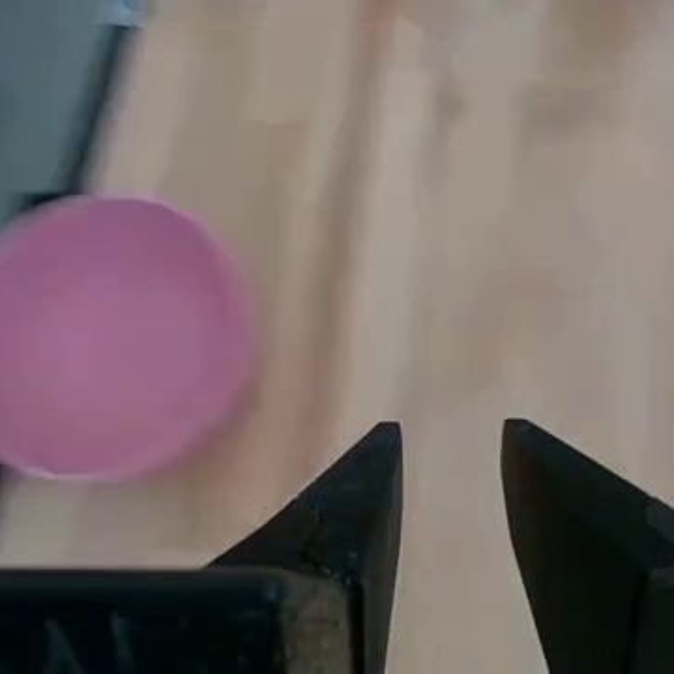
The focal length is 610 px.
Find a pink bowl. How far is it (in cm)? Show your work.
Pixel: (94, 356)
Opposite edges: (90, 478), (101, 199)
Size in pixels = √((101 − 90)² + (478 − 199)²) = 279 px
Physical size ≈ 14.8 cm
Distance from the camera = focal length × physical size ÷ size in pixels = 610 × 14.8 ÷ 279 = 32.4 cm
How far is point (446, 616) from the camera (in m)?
0.325
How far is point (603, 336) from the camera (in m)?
0.367
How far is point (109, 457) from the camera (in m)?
0.311
